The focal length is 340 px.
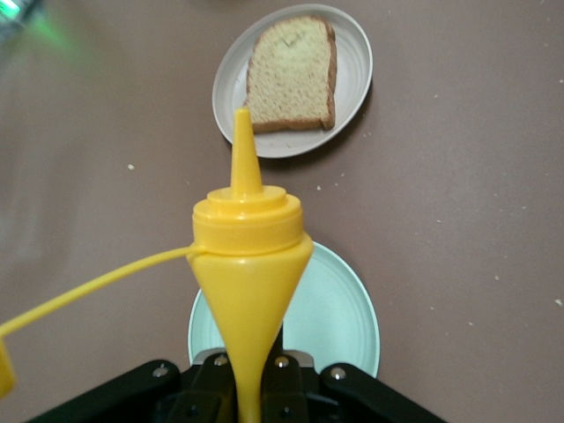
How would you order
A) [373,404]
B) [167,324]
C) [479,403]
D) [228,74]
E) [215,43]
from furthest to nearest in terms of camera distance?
[215,43]
[228,74]
[167,324]
[479,403]
[373,404]

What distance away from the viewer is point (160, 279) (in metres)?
0.42

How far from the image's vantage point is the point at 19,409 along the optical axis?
1.483 ft

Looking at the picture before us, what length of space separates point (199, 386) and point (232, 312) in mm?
23

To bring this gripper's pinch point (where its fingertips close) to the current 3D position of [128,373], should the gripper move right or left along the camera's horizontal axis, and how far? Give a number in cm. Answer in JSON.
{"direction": "left", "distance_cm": 4.0}

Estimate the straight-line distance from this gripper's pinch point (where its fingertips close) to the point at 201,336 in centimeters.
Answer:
22.7

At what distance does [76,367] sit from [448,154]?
0.51 m

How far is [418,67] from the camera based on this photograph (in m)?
0.37

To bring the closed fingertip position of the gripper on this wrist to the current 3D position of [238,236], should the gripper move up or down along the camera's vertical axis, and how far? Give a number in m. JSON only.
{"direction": "up", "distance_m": 0.052}

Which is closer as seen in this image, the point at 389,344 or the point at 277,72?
the point at 389,344

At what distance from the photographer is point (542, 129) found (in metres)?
0.31

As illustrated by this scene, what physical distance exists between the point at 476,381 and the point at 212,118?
16.16 inches

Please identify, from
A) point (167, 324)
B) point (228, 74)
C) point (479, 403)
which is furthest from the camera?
point (228, 74)

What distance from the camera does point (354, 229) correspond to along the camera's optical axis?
1.156 ft

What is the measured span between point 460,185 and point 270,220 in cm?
28.1

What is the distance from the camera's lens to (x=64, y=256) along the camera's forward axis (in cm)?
49.4

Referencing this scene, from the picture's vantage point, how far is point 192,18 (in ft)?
1.72

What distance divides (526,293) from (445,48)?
0.26m

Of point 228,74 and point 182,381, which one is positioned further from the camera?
point 228,74

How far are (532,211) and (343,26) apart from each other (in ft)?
0.93

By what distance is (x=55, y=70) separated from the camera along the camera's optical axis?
0.62 metres

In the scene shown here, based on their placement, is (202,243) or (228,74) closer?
(202,243)

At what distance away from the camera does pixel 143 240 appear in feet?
1.47

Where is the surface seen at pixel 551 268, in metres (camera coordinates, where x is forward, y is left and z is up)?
(0.285, -0.225, -0.047)

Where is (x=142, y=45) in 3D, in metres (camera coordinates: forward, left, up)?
(0.550, 0.231, 0.273)

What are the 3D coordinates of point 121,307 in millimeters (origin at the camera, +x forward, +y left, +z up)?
(435, 209, -121)

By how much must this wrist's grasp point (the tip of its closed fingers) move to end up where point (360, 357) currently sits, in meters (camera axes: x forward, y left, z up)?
(0.146, -0.081, -0.072)
